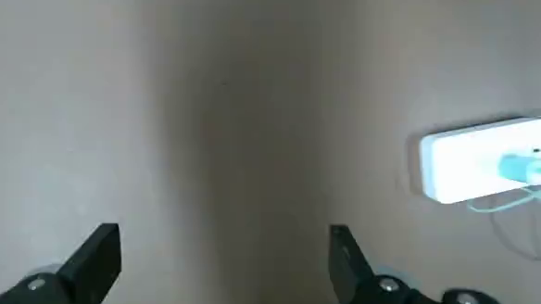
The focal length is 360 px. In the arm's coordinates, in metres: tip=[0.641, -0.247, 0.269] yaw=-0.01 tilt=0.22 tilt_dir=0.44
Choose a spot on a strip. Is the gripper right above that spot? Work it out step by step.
Strip: at (480, 160)
Spot straight below the gripper: (197, 150)
Error right in the picture ≈ 0.363 m
Error up in the picture ≈ -0.023 m
Picture right, in the arm's axes = (cos(yaw), sin(yaw)) = (cos(-0.01), sin(-0.01)) = (1.000, -0.010)
Picture up, in the arm's axes = (-sin(yaw), cos(yaw)) = (0.010, 1.000)
Move = error right × picture right + error up × picture up = 0.363 × (1.000, -0.010) + (-0.023) × (0.010, 1.000) = (0.363, -0.027) m
Target = tip + move = (0.641, -0.247) + (0.363, -0.027) = (1.004, -0.274) m
Length of the move = √(0.363² + (-0.027)²) = 0.364 m
Lined up (within 0.02 m)? 0.364 ≥ 0.02, so no
